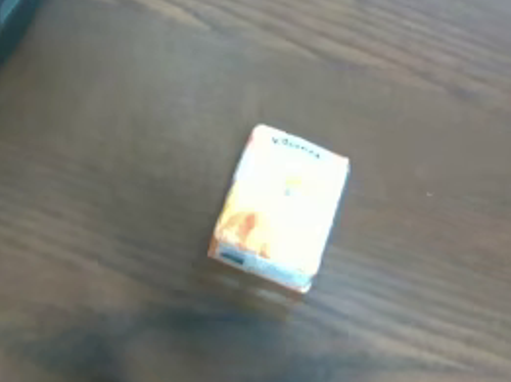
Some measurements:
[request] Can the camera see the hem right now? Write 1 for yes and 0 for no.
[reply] 0
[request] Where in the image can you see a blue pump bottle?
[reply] Not in view.
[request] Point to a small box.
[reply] (280, 204)
